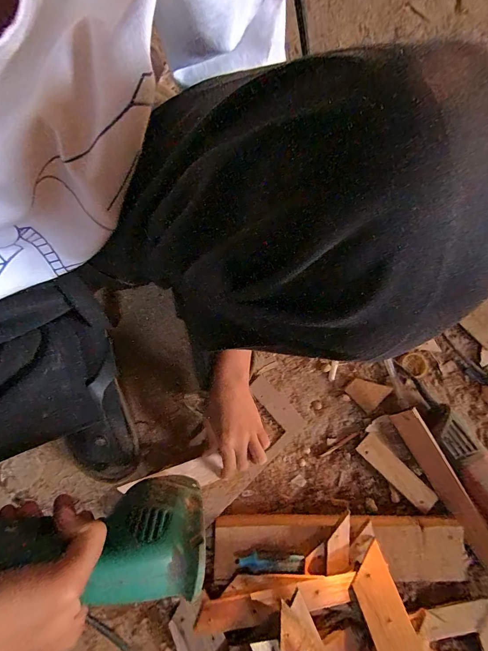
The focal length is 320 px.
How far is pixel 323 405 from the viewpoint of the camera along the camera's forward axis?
1.672 feet

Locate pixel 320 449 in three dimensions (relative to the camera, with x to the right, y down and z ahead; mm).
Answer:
(117, 196, 498)

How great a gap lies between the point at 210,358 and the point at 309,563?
0.30m

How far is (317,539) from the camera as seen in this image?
42.4cm

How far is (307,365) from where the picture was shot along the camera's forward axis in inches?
20.62

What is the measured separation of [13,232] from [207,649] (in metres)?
0.54

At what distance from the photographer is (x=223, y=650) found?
0.40 m

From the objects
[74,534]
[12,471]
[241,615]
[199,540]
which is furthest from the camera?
[12,471]

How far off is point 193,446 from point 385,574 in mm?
295

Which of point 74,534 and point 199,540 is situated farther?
point 199,540

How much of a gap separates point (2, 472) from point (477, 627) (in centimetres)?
71.9

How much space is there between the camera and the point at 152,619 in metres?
0.42

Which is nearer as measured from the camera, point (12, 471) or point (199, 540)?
point (199, 540)

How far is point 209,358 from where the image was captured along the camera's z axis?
414mm

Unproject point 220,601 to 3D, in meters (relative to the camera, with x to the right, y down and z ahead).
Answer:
(-0.031, 0.365, 0.402)

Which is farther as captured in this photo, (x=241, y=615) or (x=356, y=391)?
(x=356, y=391)

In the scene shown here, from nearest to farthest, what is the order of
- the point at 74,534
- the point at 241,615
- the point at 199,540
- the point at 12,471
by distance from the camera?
the point at 74,534 < the point at 199,540 < the point at 241,615 < the point at 12,471

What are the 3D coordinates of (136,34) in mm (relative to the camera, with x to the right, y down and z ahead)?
(-45, -120, 138)

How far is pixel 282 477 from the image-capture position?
0.48 metres

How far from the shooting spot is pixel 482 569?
1.549ft

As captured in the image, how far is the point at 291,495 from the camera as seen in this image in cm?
47.9

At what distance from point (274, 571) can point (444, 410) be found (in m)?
0.33

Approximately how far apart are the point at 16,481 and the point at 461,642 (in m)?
0.68
